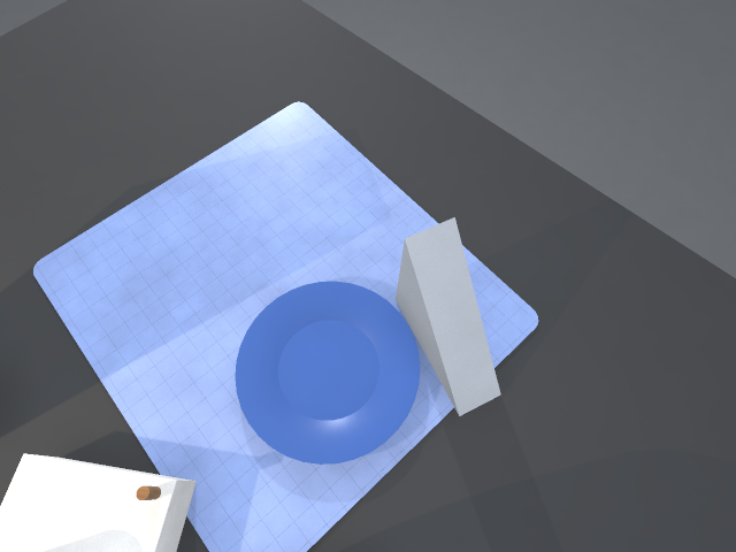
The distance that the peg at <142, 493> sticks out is 2 cm.
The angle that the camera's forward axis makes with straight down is 25 degrees.
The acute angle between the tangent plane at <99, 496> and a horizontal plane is 0 degrees.
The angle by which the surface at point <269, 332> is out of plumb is 76 degrees.
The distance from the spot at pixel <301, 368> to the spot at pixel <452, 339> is 14 cm.
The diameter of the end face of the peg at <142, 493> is 1 cm.
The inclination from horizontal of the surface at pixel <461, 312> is 44 degrees.
